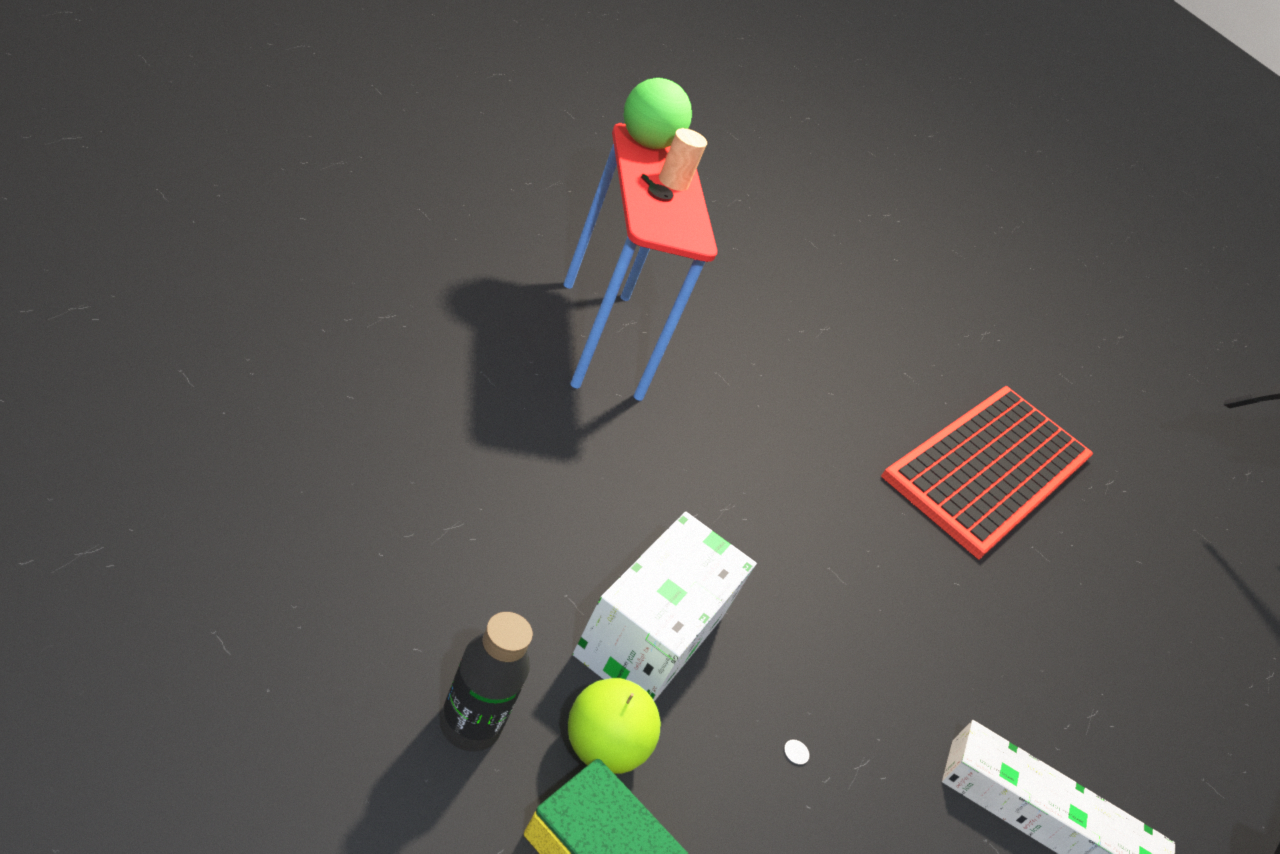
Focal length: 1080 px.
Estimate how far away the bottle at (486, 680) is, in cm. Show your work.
Real span ≈ 4.4 cm
Edges: (458, 669), (519, 693)
Apparent span = √((519 − 458)² + (693 − 669)²) = 66 px
Distance = focal length × real span / apparent span = 1080 × 4.4 / 66 = 72.0 cm
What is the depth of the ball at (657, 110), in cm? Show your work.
Real span ≈ 6.4 cm
Edges: (632, 136), (681, 88)
Apparent span = √((681 − 632)² + (136 − 88)²) = 69 px
Distance = focal length × real span / apparent span = 1080 × 6.4 / 69 = 100.2 cm
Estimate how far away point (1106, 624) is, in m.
1.087
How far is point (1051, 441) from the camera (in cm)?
127.4
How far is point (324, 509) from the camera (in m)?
0.864
